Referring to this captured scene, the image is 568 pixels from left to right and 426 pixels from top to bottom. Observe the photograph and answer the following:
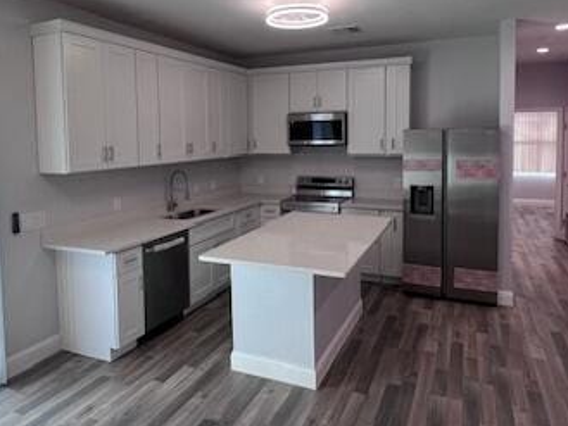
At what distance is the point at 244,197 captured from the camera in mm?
5689

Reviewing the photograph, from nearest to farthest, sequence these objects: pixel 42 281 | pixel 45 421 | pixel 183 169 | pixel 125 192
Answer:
pixel 45 421, pixel 42 281, pixel 125 192, pixel 183 169

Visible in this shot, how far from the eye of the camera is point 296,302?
3103 millimetres

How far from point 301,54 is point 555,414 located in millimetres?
4365

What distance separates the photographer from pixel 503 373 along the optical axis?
3302 mm

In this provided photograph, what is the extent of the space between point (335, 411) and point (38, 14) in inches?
133

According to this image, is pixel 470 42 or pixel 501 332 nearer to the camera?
pixel 501 332

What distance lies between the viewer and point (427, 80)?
5035mm

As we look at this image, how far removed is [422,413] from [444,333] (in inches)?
45.9

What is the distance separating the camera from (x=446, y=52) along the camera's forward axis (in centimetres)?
491

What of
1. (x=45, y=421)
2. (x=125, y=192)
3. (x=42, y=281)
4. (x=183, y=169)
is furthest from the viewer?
(x=183, y=169)

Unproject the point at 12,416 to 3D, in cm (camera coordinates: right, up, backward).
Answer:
(-162, -119, -287)

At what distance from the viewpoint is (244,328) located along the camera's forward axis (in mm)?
3305

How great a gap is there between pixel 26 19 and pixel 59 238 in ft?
5.34

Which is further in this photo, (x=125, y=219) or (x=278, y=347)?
(x=125, y=219)

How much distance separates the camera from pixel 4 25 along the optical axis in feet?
9.62

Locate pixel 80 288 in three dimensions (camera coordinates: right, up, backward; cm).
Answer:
(-152, -54, -345)

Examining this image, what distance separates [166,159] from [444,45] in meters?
3.26

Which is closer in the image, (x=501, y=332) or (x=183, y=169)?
(x=501, y=332)

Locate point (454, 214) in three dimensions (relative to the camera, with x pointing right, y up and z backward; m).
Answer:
(1.65, 0.02, -4.51)

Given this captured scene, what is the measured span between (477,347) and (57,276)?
3241 mm

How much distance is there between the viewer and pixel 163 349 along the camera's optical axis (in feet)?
12.0

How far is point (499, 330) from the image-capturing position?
3980mm
